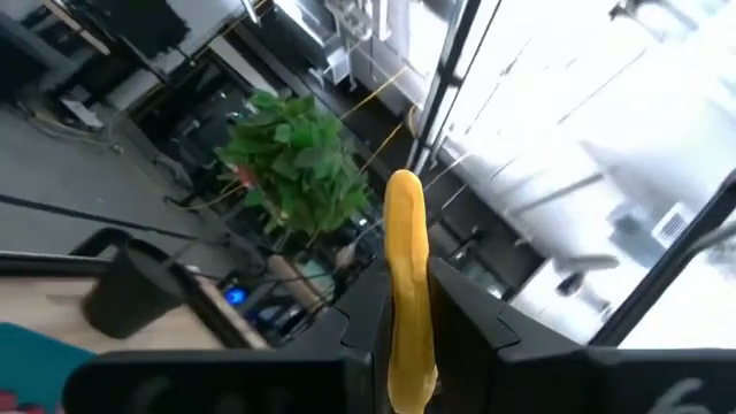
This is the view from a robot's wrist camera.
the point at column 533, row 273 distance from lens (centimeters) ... 454
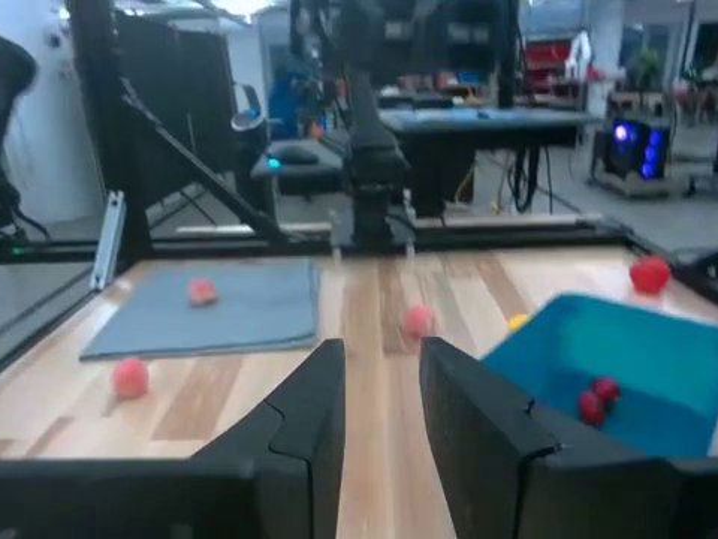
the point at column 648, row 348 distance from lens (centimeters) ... 39
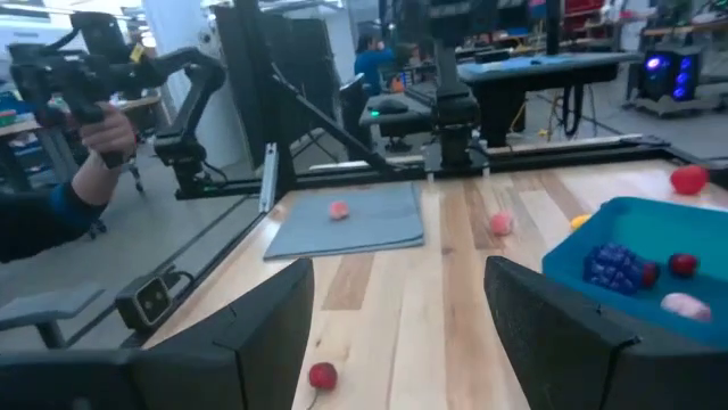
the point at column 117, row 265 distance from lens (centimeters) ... 230
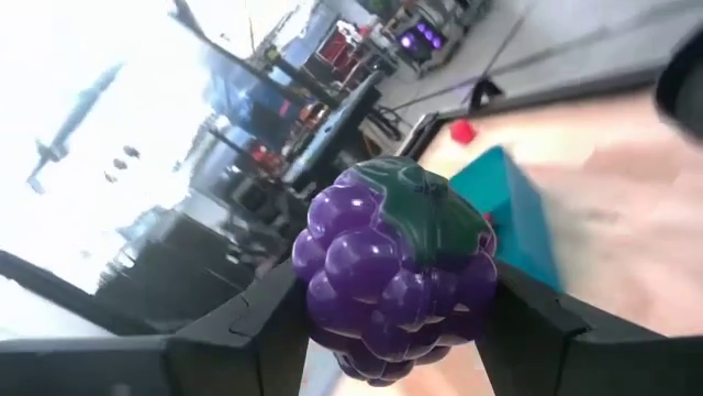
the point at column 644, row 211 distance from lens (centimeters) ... 29
